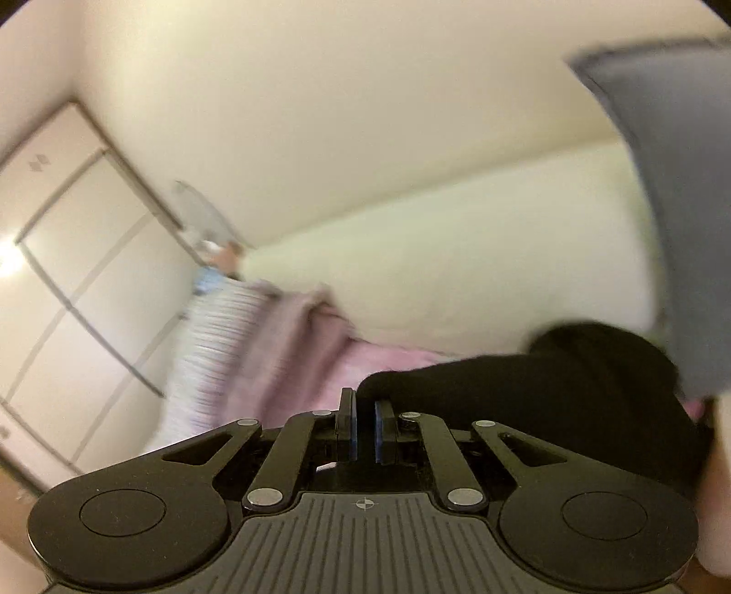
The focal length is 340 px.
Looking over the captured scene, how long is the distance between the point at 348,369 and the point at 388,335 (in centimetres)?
13.0

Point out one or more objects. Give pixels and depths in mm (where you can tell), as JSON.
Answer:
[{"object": "large grey-blue cloth", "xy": [675, 182]}, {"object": "black garment", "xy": [570, 379]}, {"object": "striped white fabric", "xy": [214, 347], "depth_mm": 785}]

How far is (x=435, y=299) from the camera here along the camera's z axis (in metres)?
0.62

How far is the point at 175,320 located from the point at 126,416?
769mm

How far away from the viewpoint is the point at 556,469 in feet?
0.20

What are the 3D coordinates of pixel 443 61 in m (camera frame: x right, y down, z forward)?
(0.136, -0.430, 0.444)

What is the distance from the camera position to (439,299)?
1.996ft

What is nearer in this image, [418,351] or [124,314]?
[418,351]

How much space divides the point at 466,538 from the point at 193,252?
7.975 feet

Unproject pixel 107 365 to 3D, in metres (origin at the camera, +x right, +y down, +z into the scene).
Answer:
(-1.677, 0.332, 1.737)

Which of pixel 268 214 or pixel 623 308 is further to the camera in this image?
pixel 268 214

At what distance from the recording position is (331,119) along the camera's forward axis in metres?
0.68

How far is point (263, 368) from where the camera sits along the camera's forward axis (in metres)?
0.79

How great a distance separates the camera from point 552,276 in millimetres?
421

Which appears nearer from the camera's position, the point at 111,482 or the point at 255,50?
the point at 111,482

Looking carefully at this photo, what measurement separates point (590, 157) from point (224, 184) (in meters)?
1.25

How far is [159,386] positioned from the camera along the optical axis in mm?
1968

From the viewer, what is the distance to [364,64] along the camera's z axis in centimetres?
52.2
